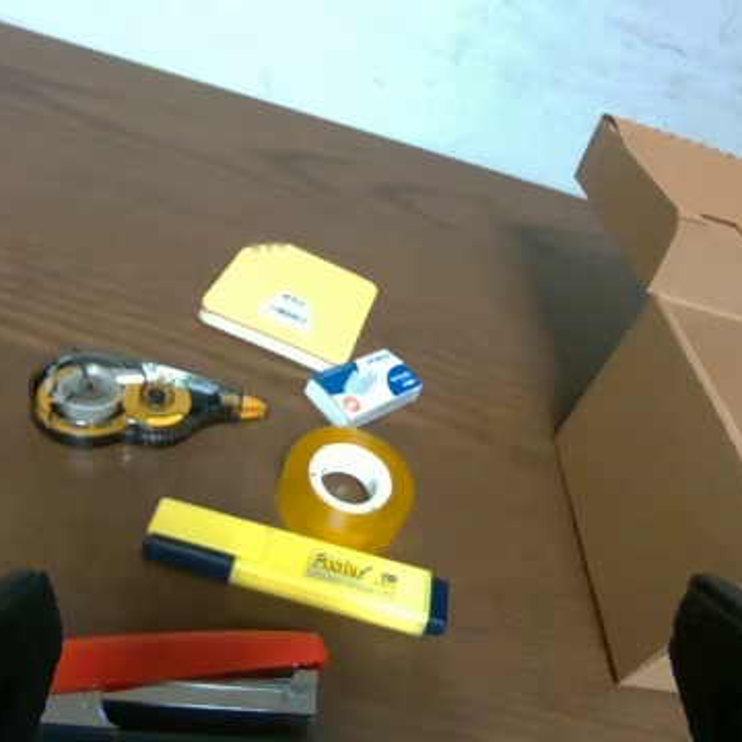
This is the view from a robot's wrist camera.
Suppose the gripper grabbed at its current spot and missed the red stapler; from the camera's view, was the red stapler to the left or right of the miss?
Left.
A gripper heading camera-left to come level with the red stapler halts here. Which error is this, stopped short or overshot?
Stopped short.
